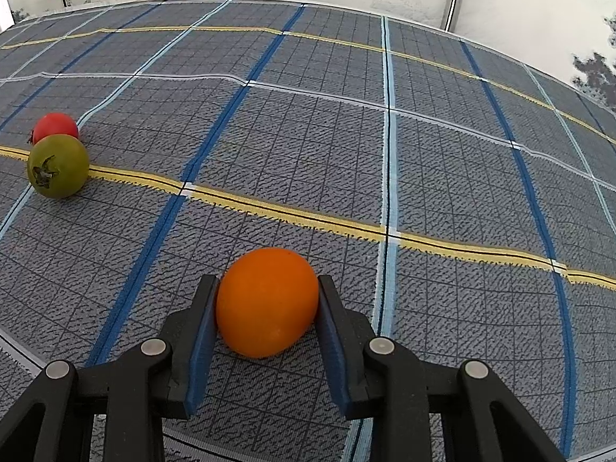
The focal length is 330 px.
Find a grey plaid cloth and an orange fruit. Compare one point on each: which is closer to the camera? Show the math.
Grey plaid cloth: pixel (373, 159), depth ≈ 17.6 cm
Orange fruit: pixel (266, 302), depth ≈ 9.6 cm
Comparison: 9.6 < 17.6
Closer to the camera: orange fruit
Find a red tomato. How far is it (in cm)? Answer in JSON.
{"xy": [55, 126], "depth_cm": 16.7}
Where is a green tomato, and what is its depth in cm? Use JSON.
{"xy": [57, 167], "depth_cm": 14.0}
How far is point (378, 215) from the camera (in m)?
0.151
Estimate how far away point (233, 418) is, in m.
0.095
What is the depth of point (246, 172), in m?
0.169
